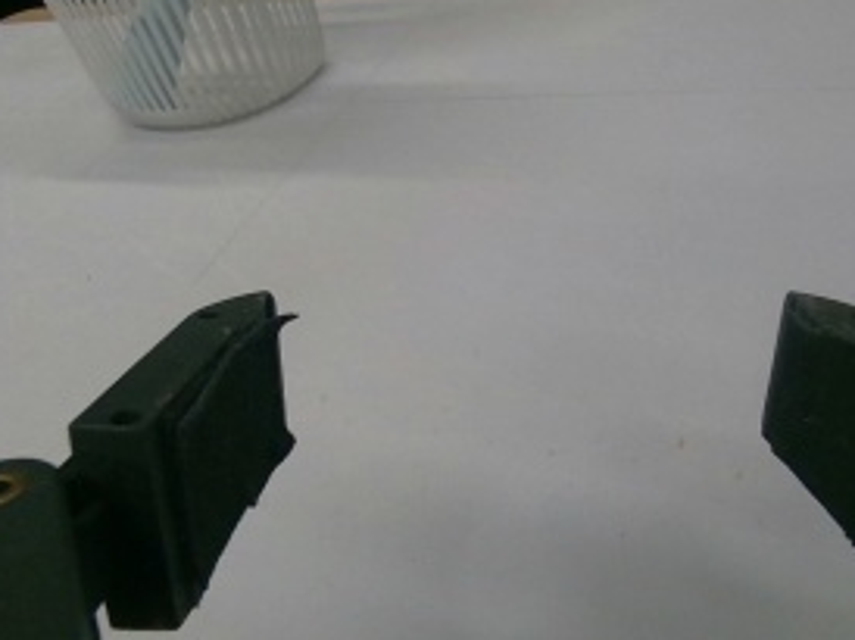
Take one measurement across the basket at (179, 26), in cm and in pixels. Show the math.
Actual size ≈ 11.9 cm
Edges: (67, 34), (322, 34)
Apparent size = 322 − 67 = 255 px
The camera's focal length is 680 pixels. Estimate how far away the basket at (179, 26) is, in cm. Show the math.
Distance from the camera = focal length × actual size ÷ apparent size = 680 × 11.9 ÷ 255 = 31.7 cm
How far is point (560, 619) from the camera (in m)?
0.14
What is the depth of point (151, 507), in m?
0.07
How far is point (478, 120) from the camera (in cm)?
29.2
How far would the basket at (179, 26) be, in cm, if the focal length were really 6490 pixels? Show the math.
Distance from the camera = focal length × actual size ÷ apparent size = 6490 × 11.9 ÷ 255 = 302.9 cm
